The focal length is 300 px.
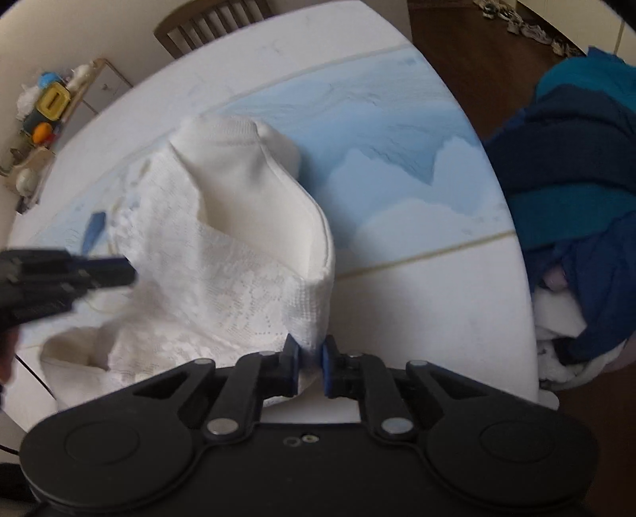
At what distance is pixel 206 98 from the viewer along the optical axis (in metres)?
0.355

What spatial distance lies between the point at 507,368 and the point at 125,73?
156.6 cm

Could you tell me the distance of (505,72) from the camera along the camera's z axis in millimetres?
1101

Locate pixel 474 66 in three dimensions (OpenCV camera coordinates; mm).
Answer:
(843, -1139, 1158)

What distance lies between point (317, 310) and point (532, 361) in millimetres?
158

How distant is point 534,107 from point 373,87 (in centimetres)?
27.4

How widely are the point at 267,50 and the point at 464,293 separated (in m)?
0.439

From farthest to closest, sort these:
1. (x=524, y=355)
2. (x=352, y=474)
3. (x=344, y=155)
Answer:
(x=344, y=155) > (x=524, y=355) > (x=352, y=474)

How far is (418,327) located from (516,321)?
72 millimetres

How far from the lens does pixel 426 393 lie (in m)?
0.071

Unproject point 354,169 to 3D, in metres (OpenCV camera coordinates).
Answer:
(0.029, -0.090, 0.242)

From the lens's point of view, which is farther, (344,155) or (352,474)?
(344,155)

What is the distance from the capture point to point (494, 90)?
42.65 inches

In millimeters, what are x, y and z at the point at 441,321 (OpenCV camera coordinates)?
(81, 31, 185)

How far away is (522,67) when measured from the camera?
1.081 meters

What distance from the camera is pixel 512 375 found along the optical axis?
6.34 inches

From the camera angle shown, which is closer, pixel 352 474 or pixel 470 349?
pixel 352 474

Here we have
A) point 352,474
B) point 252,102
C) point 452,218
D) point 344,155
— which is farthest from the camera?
point 252,102

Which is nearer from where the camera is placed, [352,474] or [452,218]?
[352,474]

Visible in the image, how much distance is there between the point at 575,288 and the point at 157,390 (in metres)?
0.466

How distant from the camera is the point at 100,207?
357 mm

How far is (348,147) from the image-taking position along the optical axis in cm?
25.2

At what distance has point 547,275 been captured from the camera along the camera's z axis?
1.124 feet
